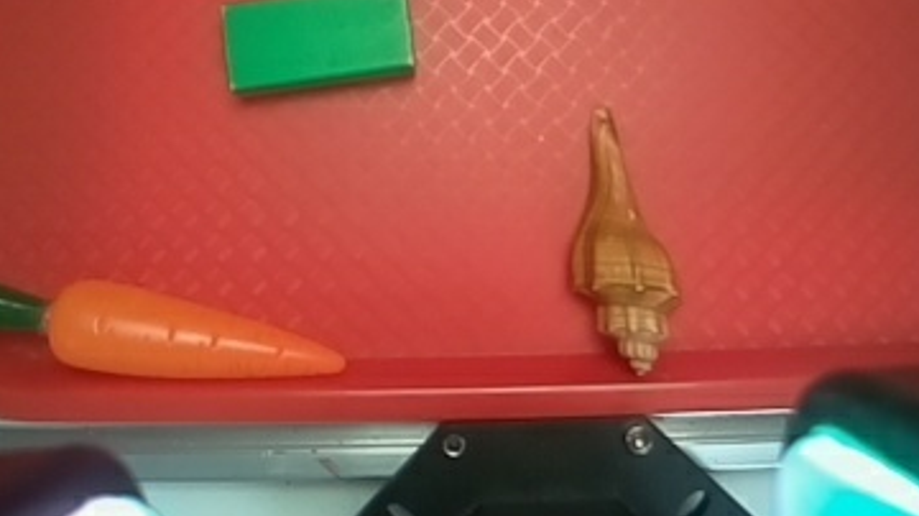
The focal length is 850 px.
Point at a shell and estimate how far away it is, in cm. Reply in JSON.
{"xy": [619, 254], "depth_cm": 26.3}
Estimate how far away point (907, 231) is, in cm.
29.0
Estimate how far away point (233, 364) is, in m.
0.268
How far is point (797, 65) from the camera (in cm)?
29.2
